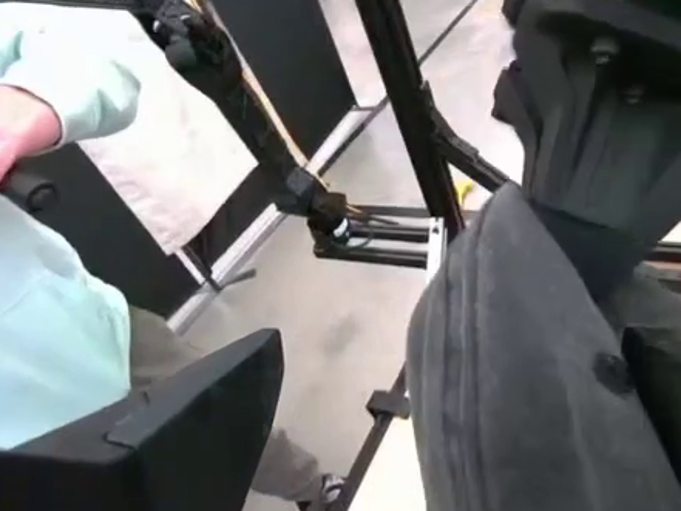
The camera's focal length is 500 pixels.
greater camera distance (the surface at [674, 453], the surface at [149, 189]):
The surface at [149, 189].
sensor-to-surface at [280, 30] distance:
2.89 metres.
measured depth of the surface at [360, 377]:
1.78 metres.
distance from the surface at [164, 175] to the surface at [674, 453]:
2.41 metres.
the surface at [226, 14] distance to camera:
2.59 metres.
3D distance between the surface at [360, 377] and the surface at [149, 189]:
1.25 metres.
